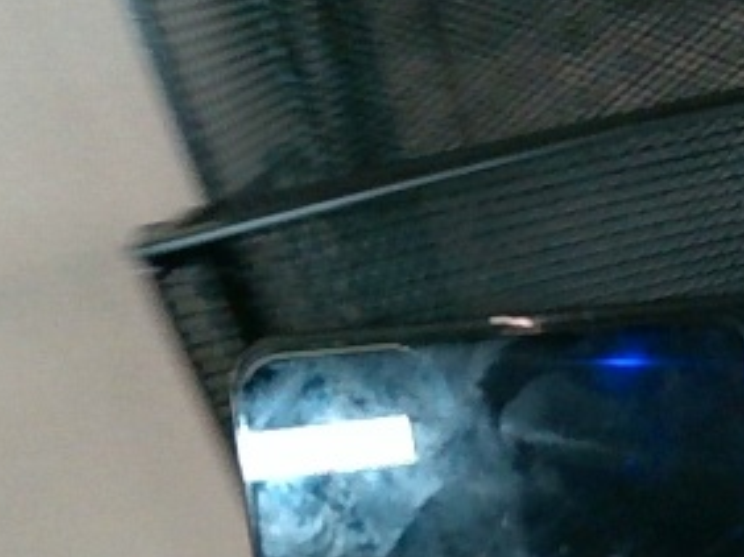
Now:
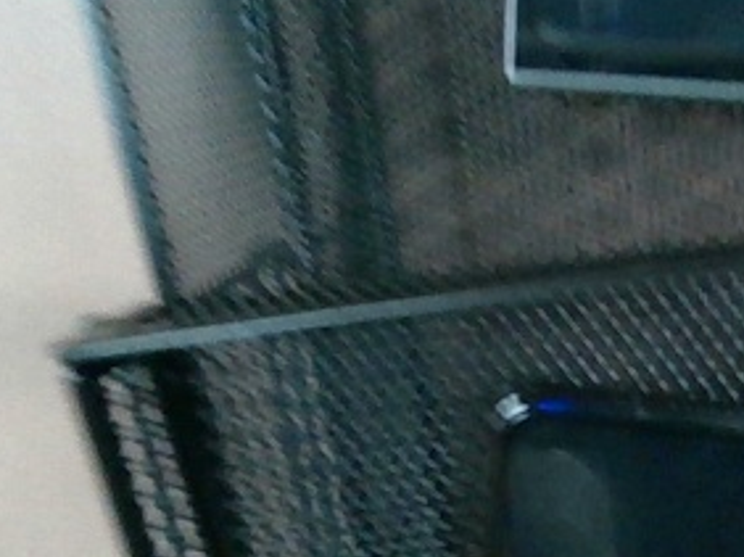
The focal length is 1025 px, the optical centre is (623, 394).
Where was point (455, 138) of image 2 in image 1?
[441, 34]
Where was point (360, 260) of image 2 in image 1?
[365, 155]
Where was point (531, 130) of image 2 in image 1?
[509, 19]
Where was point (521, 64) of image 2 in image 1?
out of view
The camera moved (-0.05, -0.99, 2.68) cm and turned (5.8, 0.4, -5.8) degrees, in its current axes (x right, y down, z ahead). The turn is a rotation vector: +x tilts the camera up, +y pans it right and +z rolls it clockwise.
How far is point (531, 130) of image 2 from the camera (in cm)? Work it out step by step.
Match in image 1: (509, 19)
Lens distortion: small
With the camera's turn undone = (509, 19) rotated by (-5.8, -0.4, 5.8) degrees = (538, 123)
Shift in x = 538 - 531 = 7 px, too small to triangulate
Depth by eye ≈ 28.6 cm
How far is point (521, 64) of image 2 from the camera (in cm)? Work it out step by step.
Match in image 1: out of view, so can't triangulate
Depth by eye ≈ 20.5 cm
